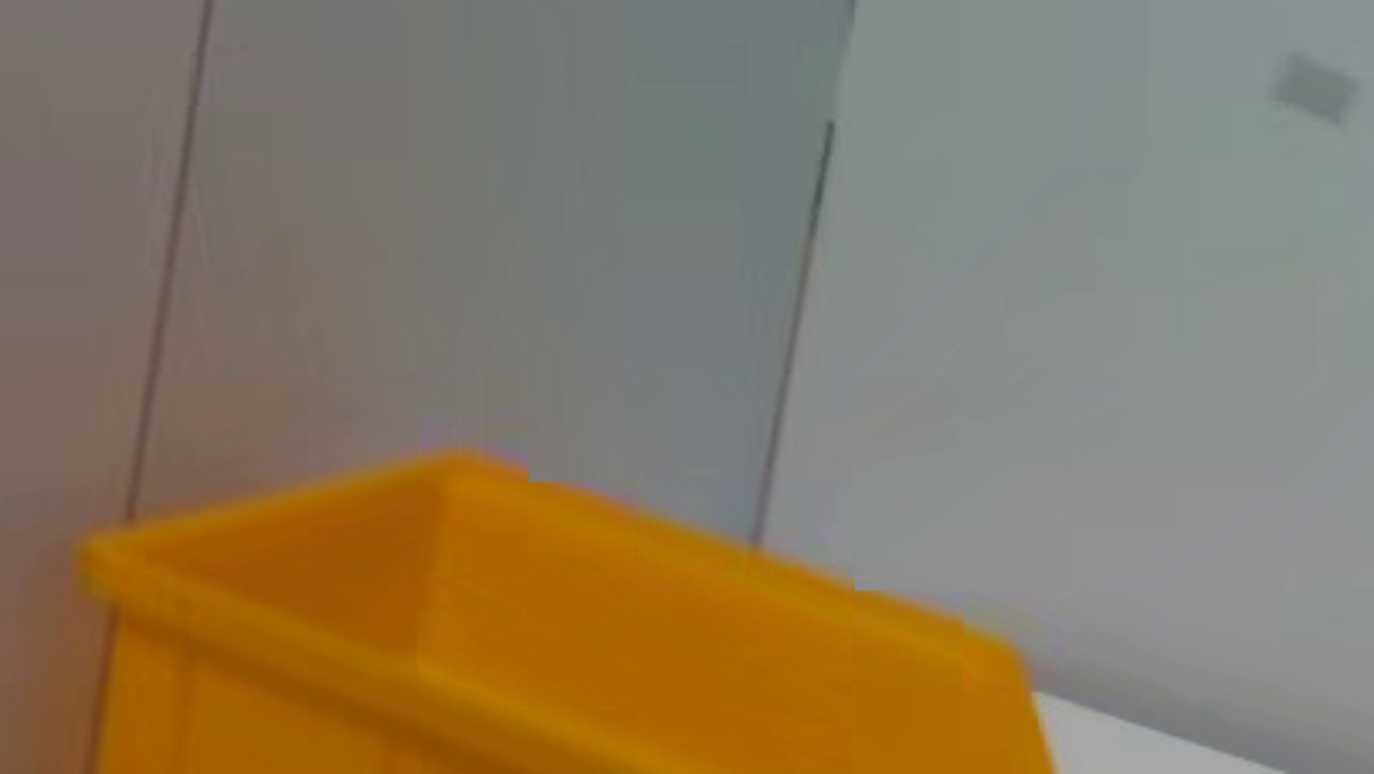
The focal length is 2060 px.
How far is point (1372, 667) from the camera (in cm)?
81.8
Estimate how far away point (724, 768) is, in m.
0.550
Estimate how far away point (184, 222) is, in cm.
51.4
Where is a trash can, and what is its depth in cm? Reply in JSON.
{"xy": [473, 745], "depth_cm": 43.3}
